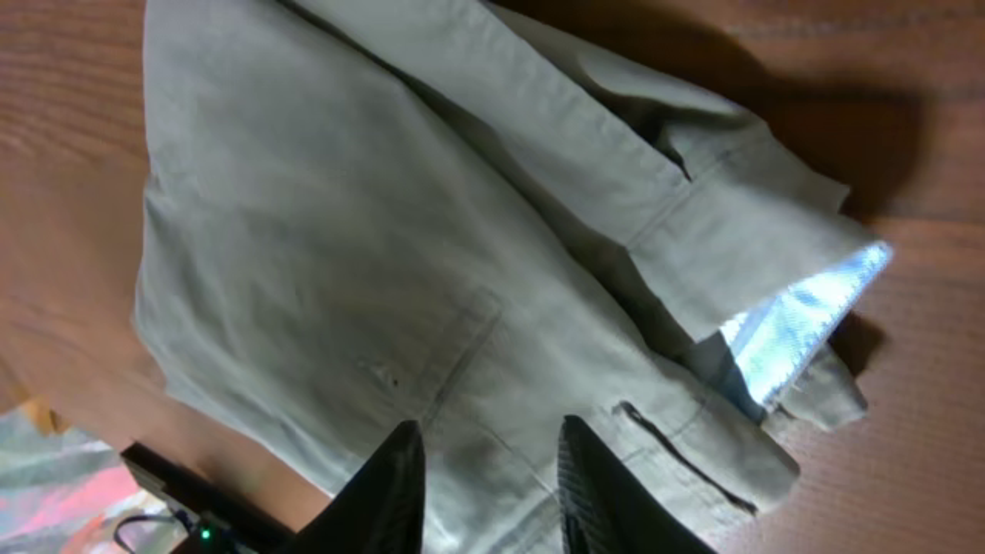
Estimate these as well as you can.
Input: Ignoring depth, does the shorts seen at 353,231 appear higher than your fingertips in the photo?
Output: yes
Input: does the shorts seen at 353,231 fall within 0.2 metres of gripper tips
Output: yes
